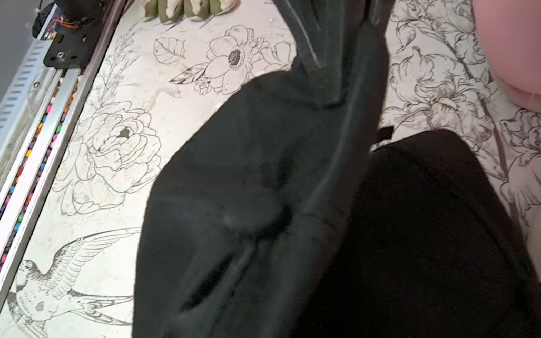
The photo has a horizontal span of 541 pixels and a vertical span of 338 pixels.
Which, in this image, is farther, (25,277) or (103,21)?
(103,21)

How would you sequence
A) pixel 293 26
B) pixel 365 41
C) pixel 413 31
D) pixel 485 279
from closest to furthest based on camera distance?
pixel 365 41, pixel 293 26, pixel 485 279, pixel 413 31

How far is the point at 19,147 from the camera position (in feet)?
1.289

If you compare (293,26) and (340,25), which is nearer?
(340,25)

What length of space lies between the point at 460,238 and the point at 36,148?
43.1 centimetres

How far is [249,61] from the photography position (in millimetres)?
410

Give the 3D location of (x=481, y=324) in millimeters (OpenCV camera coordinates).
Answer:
(90, 64, 179)

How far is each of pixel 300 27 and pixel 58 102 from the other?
0.397m

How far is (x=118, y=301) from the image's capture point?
303 millimetres

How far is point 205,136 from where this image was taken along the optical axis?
147 millimetres

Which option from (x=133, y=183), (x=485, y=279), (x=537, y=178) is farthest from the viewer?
(x=133, y=183)

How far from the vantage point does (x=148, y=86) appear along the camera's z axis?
0.414 m

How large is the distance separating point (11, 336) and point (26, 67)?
34.3 centimetres

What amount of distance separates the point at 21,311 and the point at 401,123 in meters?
0.396

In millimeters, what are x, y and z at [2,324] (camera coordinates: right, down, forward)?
(-258, 140, 303)

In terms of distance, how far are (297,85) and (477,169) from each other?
138 millimetres

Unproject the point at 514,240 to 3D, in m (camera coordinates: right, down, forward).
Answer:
(0.120, 0.033, 0.206)

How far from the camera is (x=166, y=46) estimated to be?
0.441 metres

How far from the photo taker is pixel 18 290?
0.316 m

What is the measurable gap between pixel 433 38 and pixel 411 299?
0.960 feet

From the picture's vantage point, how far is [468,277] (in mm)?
190

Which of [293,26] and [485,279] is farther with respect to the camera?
[485,279]

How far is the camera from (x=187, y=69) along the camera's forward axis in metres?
0.417
